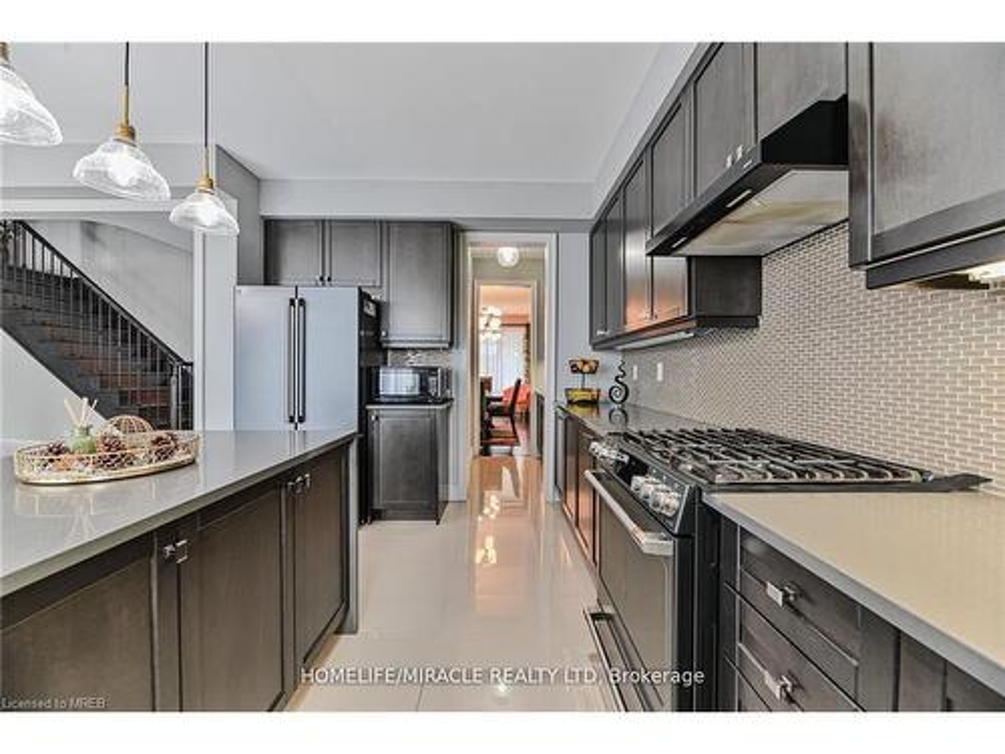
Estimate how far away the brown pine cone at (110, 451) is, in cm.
153.5
